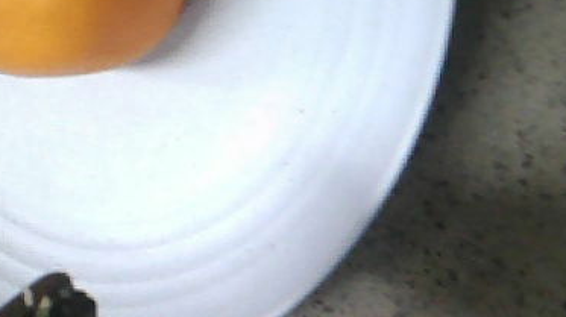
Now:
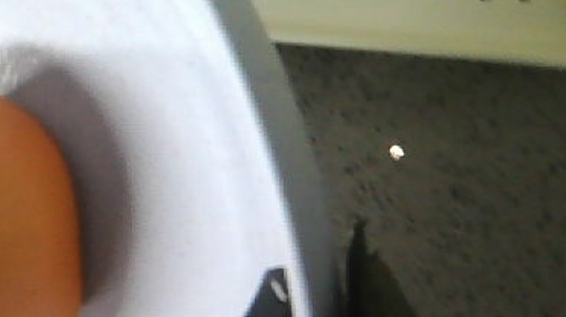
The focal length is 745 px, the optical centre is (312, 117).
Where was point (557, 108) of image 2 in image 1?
out of view
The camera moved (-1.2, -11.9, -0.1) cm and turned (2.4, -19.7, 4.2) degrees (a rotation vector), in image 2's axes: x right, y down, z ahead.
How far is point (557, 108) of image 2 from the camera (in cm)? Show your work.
Match in image 1: out of view, so can't triangulate
Depth by eye: about 21.0 cm
